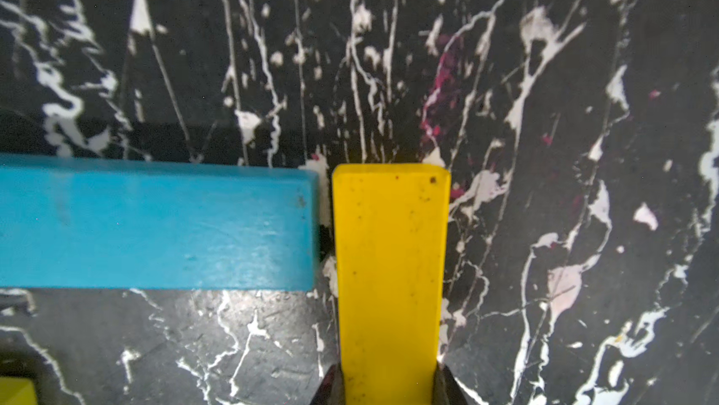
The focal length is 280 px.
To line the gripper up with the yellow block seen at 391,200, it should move 1 millimeter to the left and 60 millimeters up.
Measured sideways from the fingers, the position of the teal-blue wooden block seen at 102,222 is 70 millimeters to the left.
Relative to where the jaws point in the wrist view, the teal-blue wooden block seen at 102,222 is 56 millimeters up.
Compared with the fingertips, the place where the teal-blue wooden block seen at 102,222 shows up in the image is higher.
